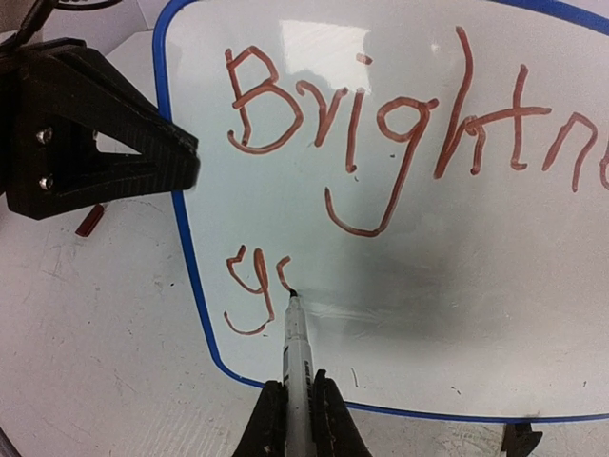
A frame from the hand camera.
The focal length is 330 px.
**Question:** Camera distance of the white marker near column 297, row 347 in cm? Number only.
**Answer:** 10.6

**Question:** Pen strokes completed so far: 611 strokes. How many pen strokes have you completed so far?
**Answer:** I have completed 611 strokes so far.

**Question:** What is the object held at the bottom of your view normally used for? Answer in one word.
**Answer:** Writing

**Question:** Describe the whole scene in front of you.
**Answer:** I see a whiteboard with a blue border and large reddish-brown handwriting on it. A white pen-like marker is held by black gripper fingers at the bottom, with its tip touching the board near a second, smaller line of writing. Another black gripper-like part reaches in from the left, and the board rests on a pale, scuffed surface.

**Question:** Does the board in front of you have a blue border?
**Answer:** Yes, the board has a blue border.

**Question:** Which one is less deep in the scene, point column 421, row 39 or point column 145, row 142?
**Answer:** point column 421, row 39

